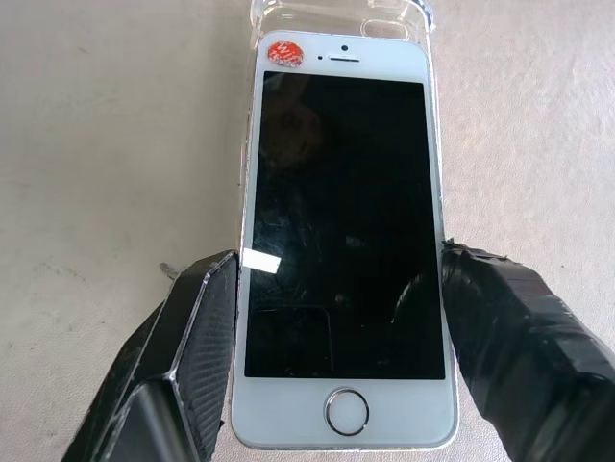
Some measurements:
Can you see a white smartphone? Yes or no?
yes

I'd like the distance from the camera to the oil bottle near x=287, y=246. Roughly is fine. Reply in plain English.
I can't see the oil bottle here.

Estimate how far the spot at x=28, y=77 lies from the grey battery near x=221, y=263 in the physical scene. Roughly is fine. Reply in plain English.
I'd need a view that shows the grey battery, and this one doesn't.

